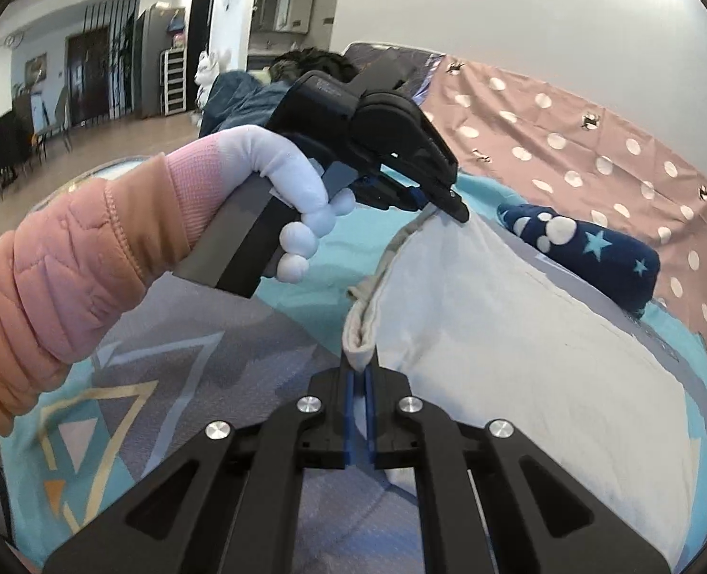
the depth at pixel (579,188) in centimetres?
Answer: 66.2
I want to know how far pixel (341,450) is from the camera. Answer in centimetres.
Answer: 6.8
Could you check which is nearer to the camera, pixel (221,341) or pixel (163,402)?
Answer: pixel (163,402)
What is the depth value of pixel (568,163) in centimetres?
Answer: 71.4
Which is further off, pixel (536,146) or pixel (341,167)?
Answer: pixel (536,146)
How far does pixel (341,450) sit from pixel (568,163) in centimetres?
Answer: 106.3
